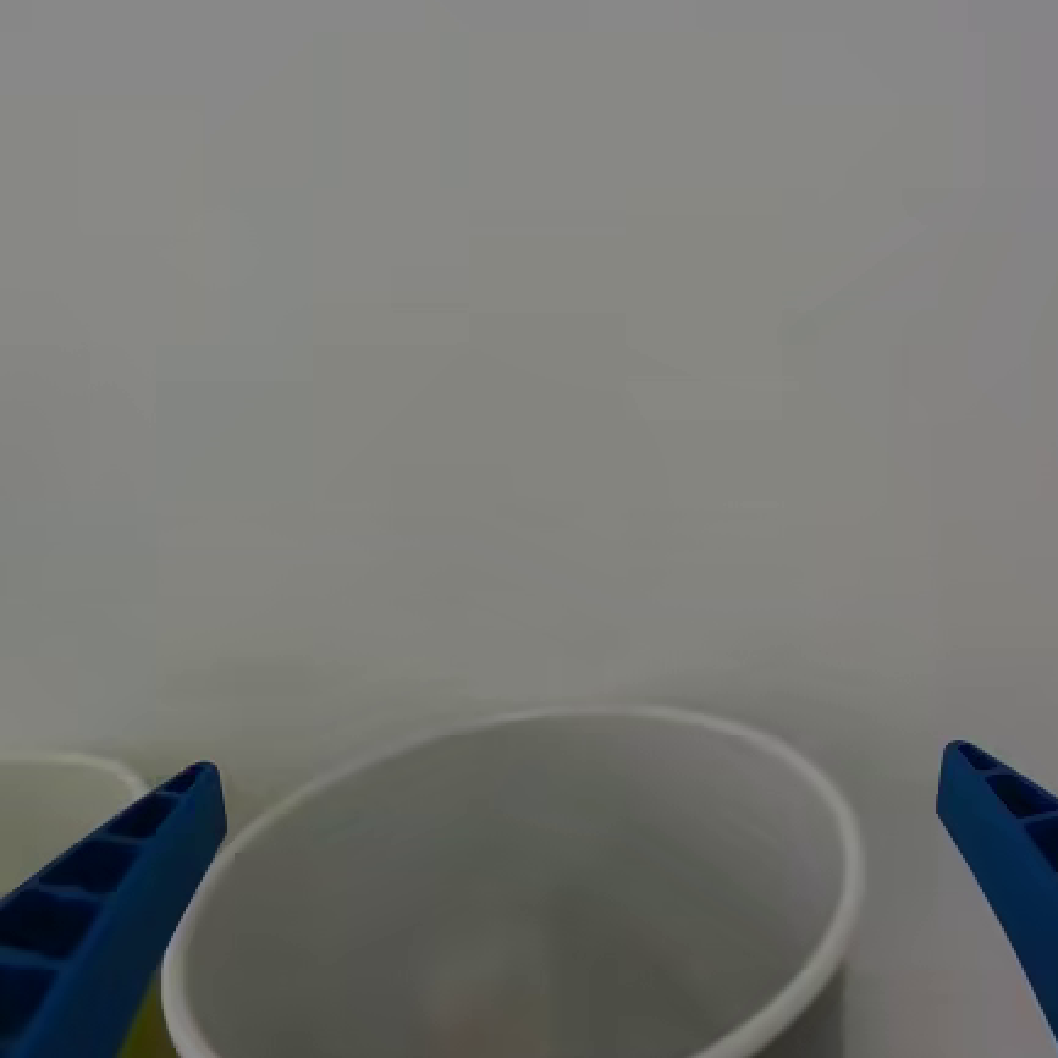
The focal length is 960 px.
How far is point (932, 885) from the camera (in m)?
0.394
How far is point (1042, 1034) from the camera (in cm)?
40.8
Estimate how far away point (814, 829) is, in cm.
30.6
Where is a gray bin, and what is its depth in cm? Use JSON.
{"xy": [365, 871], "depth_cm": 35.1}
